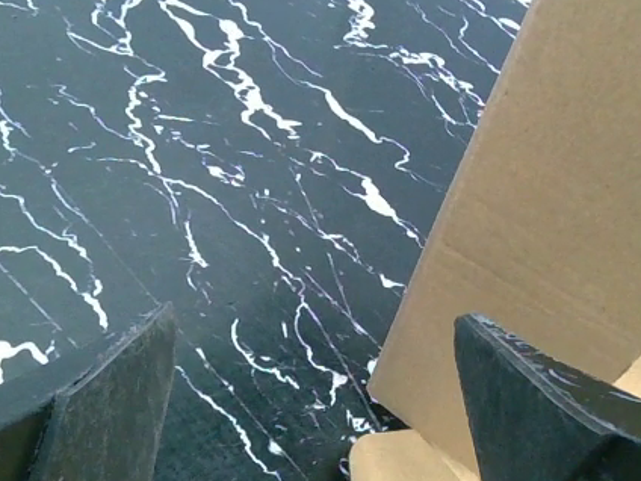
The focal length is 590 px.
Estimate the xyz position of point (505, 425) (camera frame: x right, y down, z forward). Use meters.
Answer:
(0.036, 0.036, 0.112)

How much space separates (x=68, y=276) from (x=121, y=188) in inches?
2.15

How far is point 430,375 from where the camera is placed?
205mm

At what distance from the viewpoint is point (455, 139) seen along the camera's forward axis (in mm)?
358

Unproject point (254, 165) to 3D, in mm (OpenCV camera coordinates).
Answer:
(-35, -39, 312)

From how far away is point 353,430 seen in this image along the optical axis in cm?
23.0

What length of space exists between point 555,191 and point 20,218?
226 millimetres

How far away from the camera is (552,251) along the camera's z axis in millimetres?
151

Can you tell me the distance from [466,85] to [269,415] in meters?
0.269

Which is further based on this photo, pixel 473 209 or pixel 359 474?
pixel 359 474

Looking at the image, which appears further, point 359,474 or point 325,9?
point 325,9

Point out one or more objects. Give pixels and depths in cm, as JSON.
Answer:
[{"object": "upright wall", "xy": [626, 141], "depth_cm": 12.7}]

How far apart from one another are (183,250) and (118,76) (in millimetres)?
129

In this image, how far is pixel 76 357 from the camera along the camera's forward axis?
10.8 centimetres

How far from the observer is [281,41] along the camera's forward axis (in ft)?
1.273

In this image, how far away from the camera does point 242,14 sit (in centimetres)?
40.0

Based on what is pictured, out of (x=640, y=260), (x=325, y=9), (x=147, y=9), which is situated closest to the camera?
(x=640, y=260)

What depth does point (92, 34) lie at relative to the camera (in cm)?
35.6
